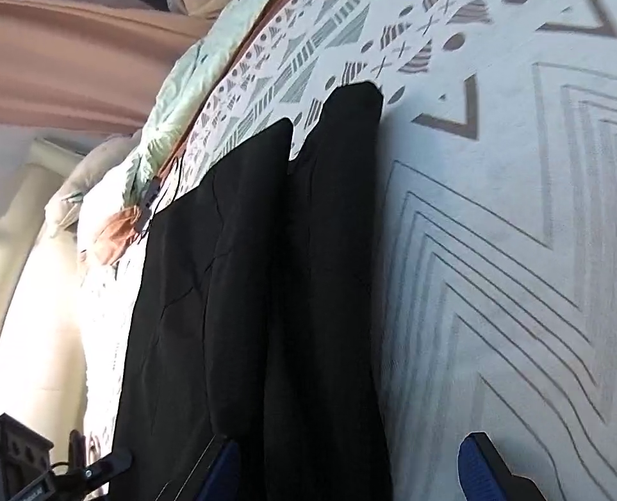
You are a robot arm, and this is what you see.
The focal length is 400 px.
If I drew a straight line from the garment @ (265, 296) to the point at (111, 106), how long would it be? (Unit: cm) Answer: 186.2
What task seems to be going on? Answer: The gripper seems to be handling or folding a piece of dark fabric.
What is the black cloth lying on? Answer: The black cloth is lying on a pale sheet with a grey geometric pattern.
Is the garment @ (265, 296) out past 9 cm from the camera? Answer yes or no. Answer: yes
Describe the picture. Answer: A wrist or gripper camera looks over a black piece of fabric laid on a pale sheet with geometric patterns, with more crumpled cloth in the background and dark gripper parts at the bottom edge.
